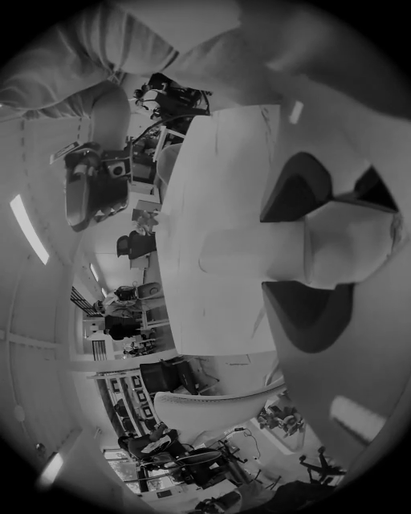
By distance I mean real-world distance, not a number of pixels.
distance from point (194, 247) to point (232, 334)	8 inches.
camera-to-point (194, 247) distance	12 inches.
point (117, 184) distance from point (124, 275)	250 inches.
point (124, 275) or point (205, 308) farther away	Point (124, 275).
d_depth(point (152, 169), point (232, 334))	165 inches.
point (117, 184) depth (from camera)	7 inches.
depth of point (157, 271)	148 inches.
